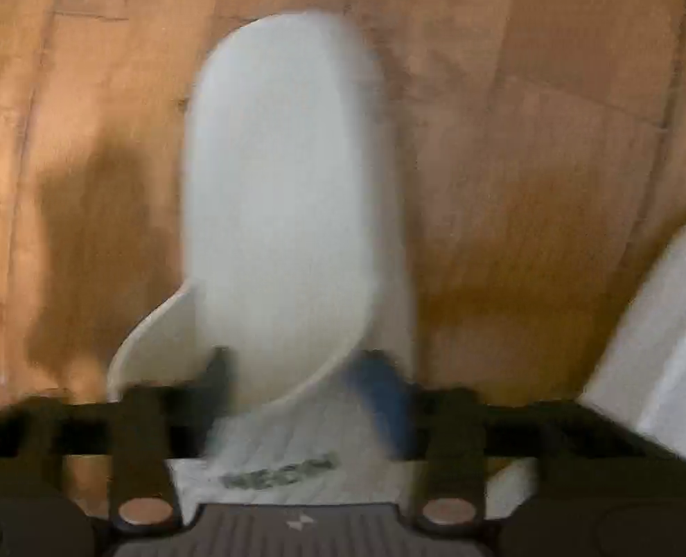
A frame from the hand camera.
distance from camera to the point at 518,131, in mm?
The point at 518,131 sits about 161 mm away.
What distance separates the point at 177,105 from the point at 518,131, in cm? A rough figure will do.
They're about 14 cm apart.
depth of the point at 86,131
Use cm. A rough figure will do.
Close to 23 cm.
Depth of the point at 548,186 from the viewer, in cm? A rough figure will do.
I'd estimate 16 cm.
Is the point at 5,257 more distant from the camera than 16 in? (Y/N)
N.
